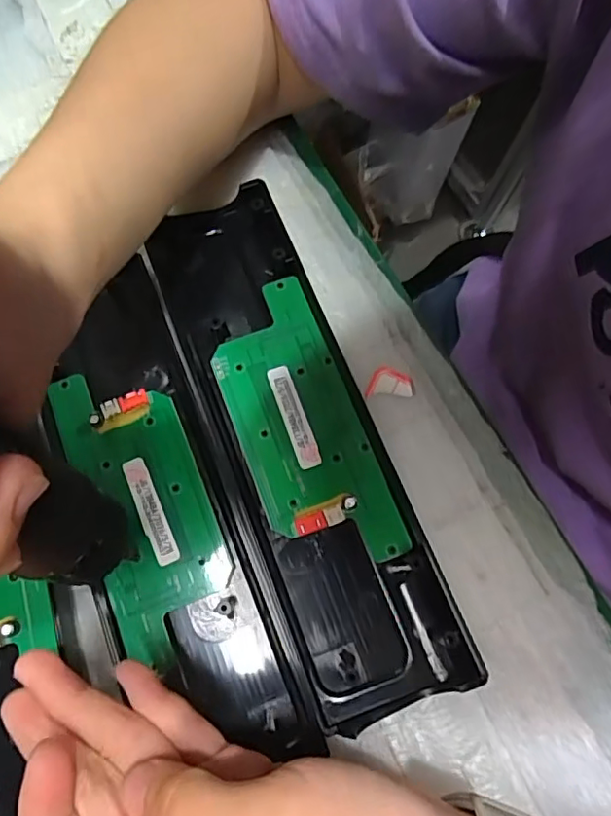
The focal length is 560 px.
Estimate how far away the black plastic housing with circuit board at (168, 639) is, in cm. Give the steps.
Edges: (135, 254), (295, 758)
Actual size ≈ 23.5 cm
Apparent size = sqrt((295 - 135)^2 + (758 - 254)^2) = 529 px
Depth = focal length * actual size / apparent size = 560 * 23.5 / 529 = 24.9 cm
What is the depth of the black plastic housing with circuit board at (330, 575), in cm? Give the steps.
Edges: (145, 245), (362, 730)
Actual size ≈ 24.5 cm
Apparent size = sqrt((362 - 145)^2 + (730 - 245)^2) = 531 px
Depth = focal length * actual size / apparent size = 560 * 24.5 / 531 = 25.8 cm
